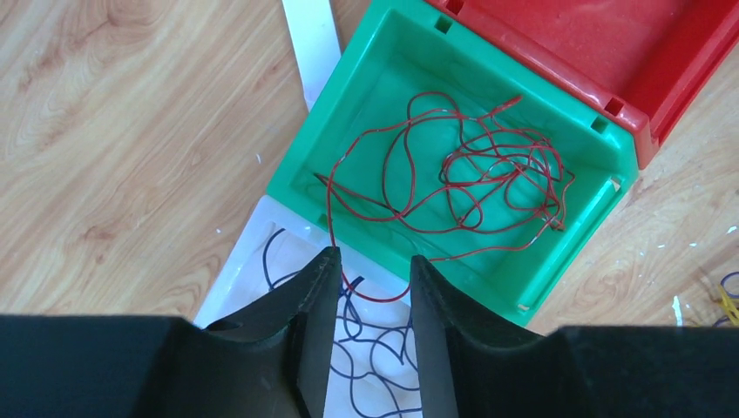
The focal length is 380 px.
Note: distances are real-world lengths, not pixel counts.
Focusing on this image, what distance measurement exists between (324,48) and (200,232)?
6.42 inches

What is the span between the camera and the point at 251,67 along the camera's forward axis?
0.26m

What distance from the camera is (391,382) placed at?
287mm

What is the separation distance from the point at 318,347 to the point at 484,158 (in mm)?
190

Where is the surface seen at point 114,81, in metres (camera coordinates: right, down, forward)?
(-0.190, -0.096, 0.270)

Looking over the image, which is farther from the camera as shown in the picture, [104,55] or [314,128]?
[104,55]

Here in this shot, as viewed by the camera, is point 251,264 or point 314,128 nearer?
point 314,128

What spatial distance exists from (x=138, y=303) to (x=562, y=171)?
0.33 metres

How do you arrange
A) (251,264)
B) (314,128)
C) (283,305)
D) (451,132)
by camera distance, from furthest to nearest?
(451,132), (251,264), (314,128), (283,305)

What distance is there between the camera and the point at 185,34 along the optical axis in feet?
0.86

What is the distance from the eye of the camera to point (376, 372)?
0.29 m

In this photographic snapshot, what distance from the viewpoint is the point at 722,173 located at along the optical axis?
0.25m

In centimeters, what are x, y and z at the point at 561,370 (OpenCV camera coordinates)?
(1.8, 1.6, 3.7)

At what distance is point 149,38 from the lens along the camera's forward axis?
263 millimetres

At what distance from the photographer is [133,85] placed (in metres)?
0.27

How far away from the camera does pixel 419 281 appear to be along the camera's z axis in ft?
0.40

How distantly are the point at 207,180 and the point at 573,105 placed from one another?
0.796ft

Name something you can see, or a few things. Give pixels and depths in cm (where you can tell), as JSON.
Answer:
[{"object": "white bin", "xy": [235, 271], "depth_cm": 20.5}, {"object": "green bin", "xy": [306, 166], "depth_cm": 19.9}, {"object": "dark purple cable", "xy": [376, 341]}, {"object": "red cable", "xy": [454, 174]}]
